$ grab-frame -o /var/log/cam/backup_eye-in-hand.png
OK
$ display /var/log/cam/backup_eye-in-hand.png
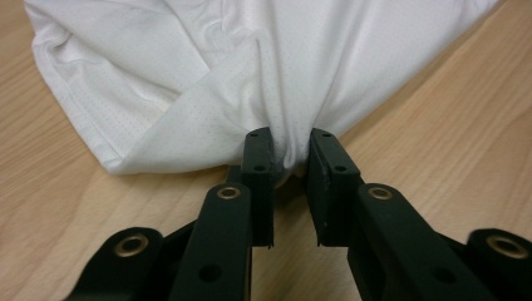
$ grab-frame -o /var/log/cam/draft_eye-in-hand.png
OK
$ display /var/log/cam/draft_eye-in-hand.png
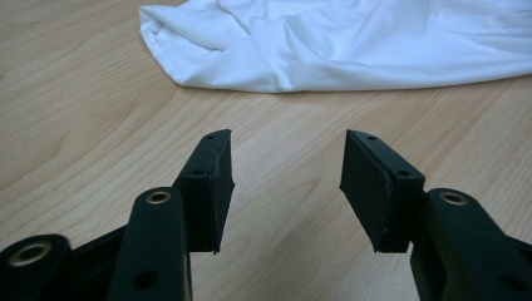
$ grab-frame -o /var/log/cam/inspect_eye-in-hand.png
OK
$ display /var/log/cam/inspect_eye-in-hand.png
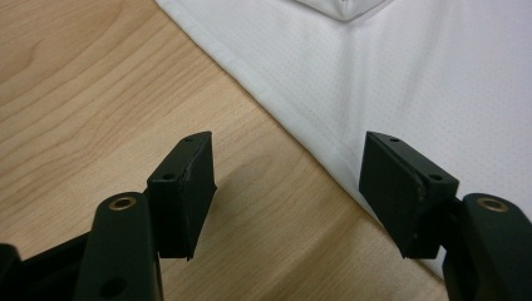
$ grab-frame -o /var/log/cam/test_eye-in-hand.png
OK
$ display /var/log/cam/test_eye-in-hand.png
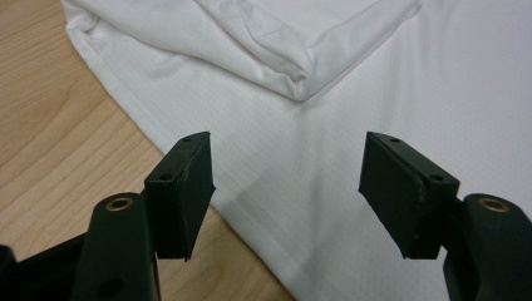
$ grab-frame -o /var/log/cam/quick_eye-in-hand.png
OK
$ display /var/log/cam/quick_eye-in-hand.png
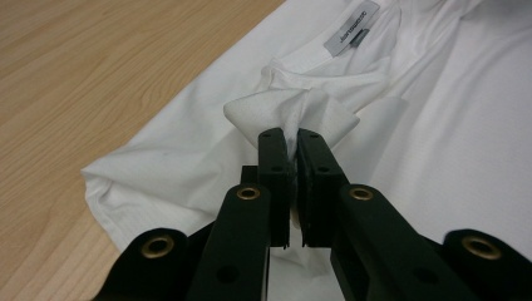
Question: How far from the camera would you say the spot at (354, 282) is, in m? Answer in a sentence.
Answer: I'd estimate 0.071 meters.

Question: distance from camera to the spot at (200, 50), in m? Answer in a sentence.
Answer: I'd estimate 0.250 meters.

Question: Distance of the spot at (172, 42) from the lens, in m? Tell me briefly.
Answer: Estimated at 0.258 meters.

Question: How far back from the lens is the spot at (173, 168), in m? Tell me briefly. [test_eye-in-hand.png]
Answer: Approximately 0.076 meters.

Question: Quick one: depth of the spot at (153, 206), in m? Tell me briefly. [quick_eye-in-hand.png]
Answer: Looks like 0.173 meters.

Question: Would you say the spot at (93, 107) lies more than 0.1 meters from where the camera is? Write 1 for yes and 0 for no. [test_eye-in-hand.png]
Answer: 1

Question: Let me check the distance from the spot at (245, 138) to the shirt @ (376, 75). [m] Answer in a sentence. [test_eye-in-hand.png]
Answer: My estimate is 0.086 meters.

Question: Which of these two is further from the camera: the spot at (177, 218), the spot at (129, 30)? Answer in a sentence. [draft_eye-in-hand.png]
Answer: The spot at (129, 30) is more distant.

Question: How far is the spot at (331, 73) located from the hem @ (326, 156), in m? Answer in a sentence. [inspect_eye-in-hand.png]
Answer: They're about 0.045 meters apart.

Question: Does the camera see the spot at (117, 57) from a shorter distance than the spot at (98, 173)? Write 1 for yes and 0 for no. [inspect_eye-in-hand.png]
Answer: 0

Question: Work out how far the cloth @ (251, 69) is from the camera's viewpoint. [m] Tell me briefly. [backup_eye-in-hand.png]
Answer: 0.110 meters from the camera.

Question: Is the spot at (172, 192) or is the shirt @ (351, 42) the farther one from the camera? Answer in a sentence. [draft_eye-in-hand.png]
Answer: The shirt @ (351, 42) is farther.

